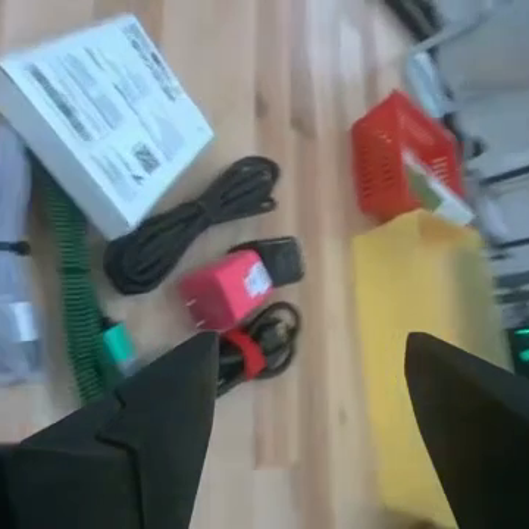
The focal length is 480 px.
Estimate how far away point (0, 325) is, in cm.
18.7
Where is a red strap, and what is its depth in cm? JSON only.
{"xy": [253, 354], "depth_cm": 27.5}
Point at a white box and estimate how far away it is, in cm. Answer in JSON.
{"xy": [85, 93], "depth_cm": 21.6}
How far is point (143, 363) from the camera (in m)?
0.25
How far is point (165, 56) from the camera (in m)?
0.30
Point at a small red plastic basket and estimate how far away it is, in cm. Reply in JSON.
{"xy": [393, 131], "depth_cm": 43.1}
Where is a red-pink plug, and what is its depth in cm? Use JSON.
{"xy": [227, 288], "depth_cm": 25.8}
